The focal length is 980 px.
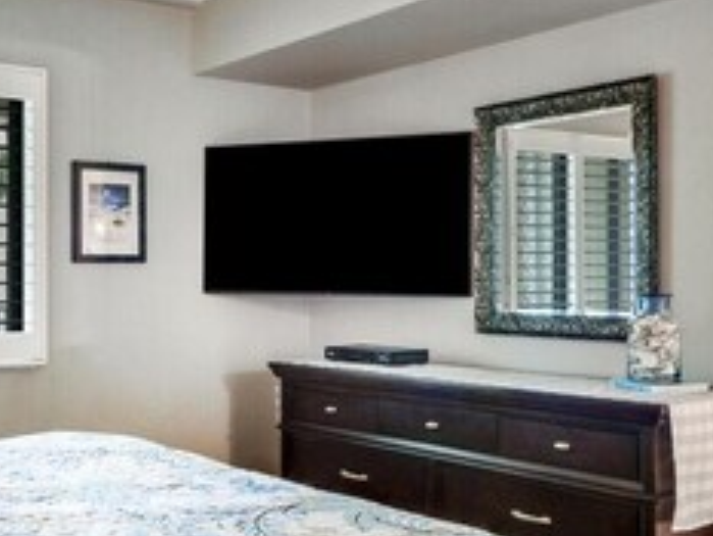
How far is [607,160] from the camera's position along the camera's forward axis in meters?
3.82

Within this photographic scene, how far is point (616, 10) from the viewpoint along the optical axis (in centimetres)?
374

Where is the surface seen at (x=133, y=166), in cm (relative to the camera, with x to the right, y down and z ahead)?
(-99, -45, 425)

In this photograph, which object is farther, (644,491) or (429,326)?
(429,326)

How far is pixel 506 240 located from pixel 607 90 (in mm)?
704

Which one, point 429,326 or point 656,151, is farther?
point 429,326

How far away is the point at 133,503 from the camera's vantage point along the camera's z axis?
2019 millimetres

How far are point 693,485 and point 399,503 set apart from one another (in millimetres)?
1073

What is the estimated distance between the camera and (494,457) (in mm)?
3568

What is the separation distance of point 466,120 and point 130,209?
4.84 ft

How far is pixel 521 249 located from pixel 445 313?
1.54 ft

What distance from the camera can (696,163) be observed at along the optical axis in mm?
3583

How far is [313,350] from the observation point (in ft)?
16.3

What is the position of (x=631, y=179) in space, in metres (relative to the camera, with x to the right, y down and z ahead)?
(0.93, -0.32, 3.74)

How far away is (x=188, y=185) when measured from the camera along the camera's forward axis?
14.7ft

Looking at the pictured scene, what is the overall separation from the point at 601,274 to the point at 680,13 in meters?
0.93

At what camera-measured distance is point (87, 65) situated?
4092 mm

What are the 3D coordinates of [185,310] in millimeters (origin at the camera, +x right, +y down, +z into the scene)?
(-793, 197, 4461)

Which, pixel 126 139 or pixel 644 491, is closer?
pixel 644 491

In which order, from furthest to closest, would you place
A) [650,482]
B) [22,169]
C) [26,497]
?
[22,169] > [650,482] > [26,497]

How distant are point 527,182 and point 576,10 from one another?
0.69 metres

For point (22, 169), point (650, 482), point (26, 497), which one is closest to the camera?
point (26, 497)

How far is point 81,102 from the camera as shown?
4072 millimetres
